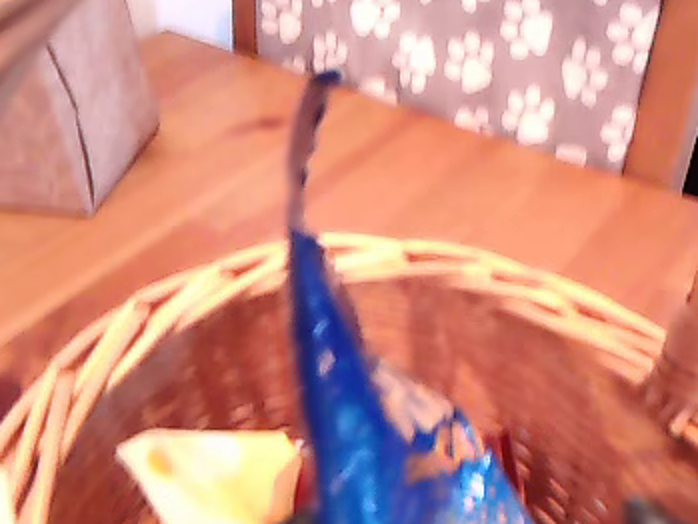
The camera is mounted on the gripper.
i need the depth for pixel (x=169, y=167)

About 52.4 centimeters.

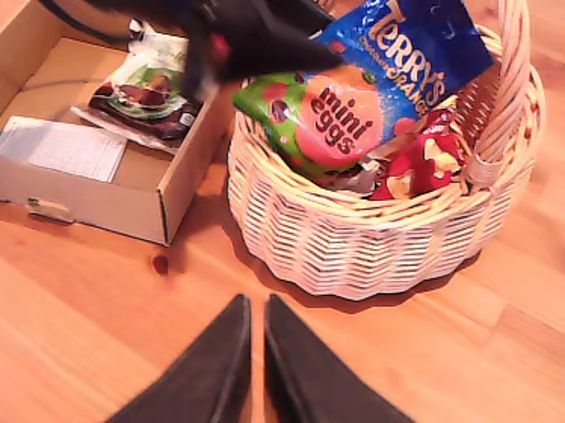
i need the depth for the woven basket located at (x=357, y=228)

About 40.8 centimeters.

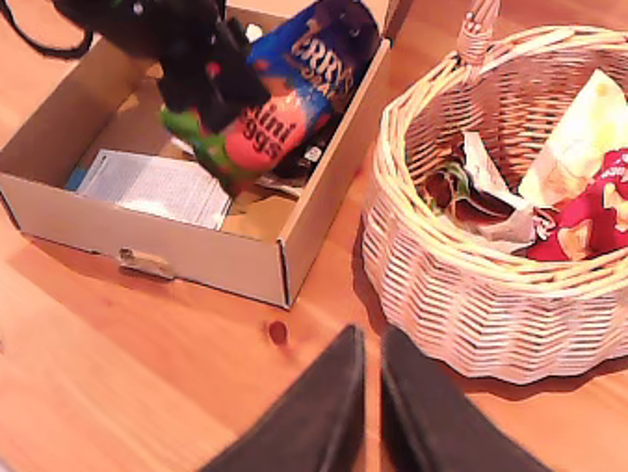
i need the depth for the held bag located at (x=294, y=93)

About 49.5 centimeters.

